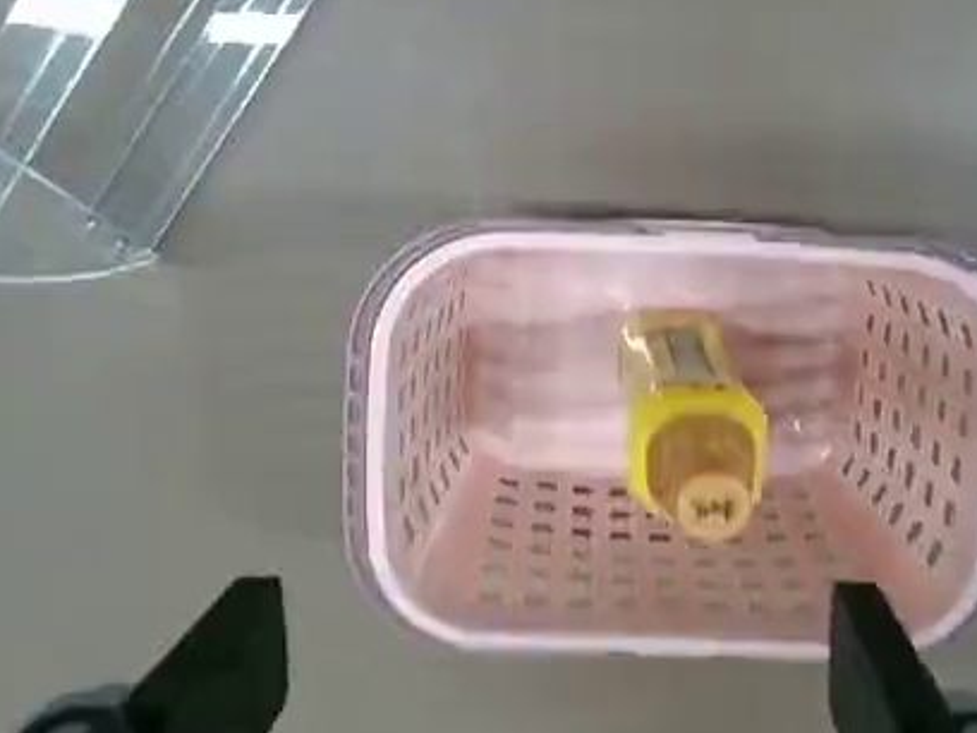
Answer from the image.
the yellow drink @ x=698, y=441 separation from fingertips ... 23.7 cm.
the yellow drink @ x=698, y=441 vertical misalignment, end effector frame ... 4.1 cm down.
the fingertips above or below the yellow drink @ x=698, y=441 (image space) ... Below.
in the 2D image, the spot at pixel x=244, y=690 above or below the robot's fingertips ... Below.
